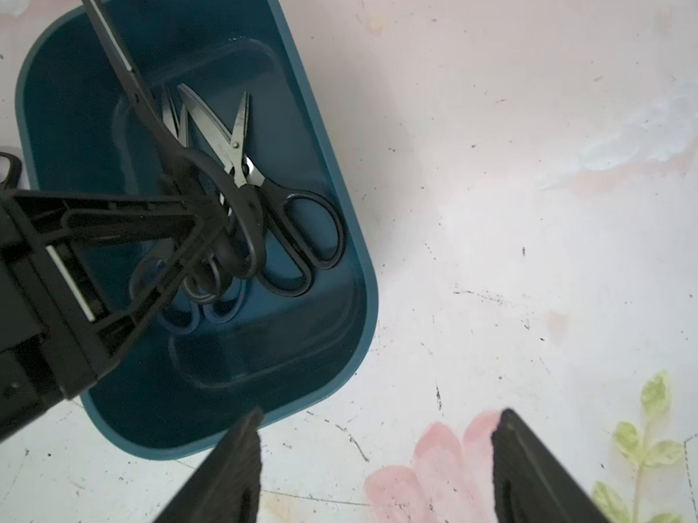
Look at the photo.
The distance separating the scissors at (272, 198) from the fingertips is 190 mm.
